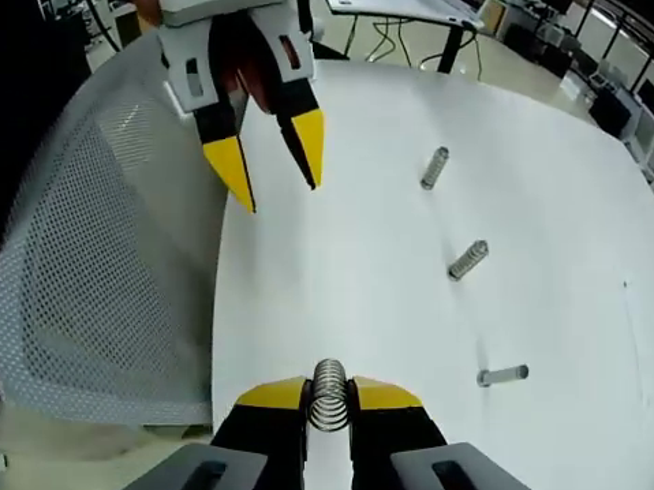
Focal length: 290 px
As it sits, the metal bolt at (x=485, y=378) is 0.058 meters tall.
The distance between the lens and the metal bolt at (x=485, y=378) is 0.210 meters.
